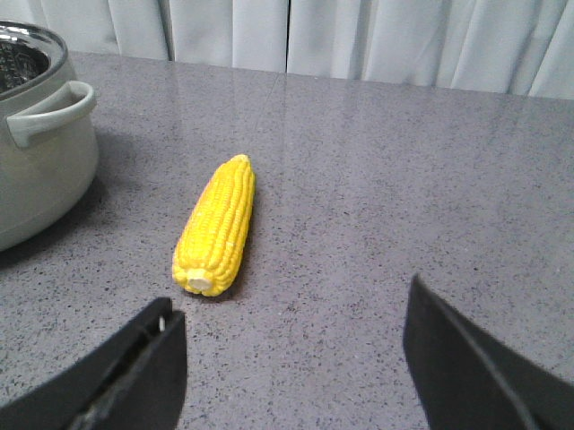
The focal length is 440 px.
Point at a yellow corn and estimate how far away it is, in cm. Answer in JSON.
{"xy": [208, 254], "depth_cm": 32.2}
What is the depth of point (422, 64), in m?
0.693
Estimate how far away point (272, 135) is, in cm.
56.2
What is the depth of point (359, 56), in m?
0.710
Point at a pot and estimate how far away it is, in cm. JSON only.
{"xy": [48, 147], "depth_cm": 34.7}
